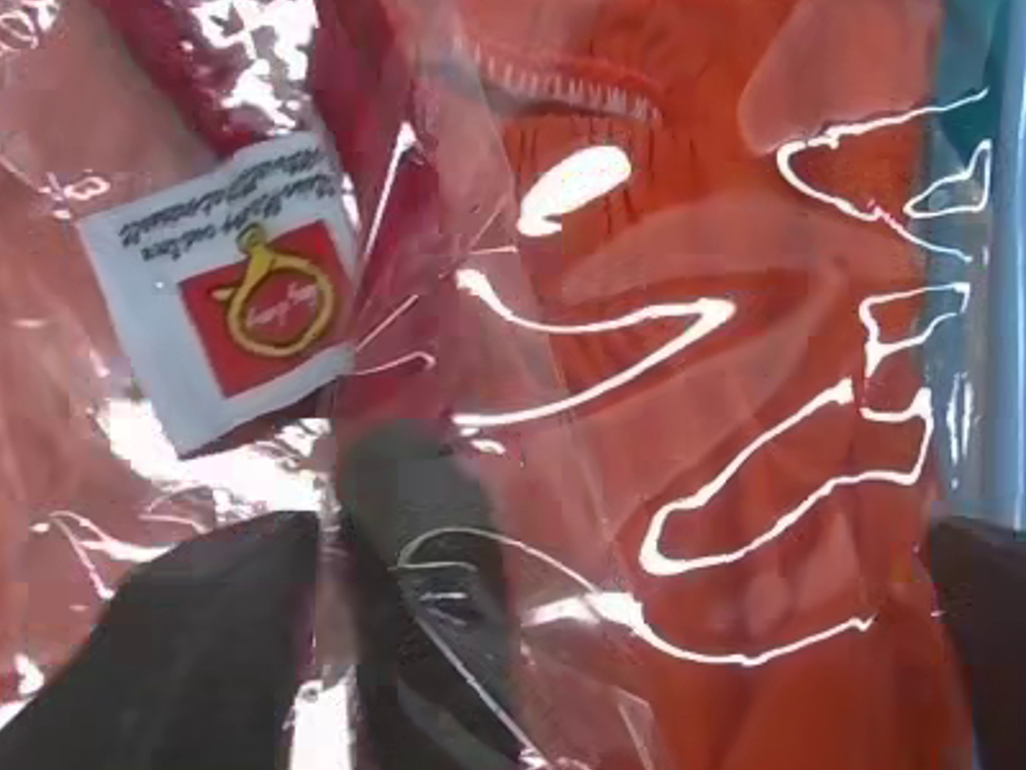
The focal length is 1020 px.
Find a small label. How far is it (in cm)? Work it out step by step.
Location: (229, 268)
Edges: (123, 341), (354, 242)
Apparent size = √((354 - 123)² + (341 - 242)²) = 251 px
Actual size ≈ 3.0 cm
Depth = focal length × actual size / apparent size = 1020 × 3.0 / 251 = 12.2 cm
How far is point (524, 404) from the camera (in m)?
0.112
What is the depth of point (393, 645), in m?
0.100
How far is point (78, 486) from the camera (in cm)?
11.8
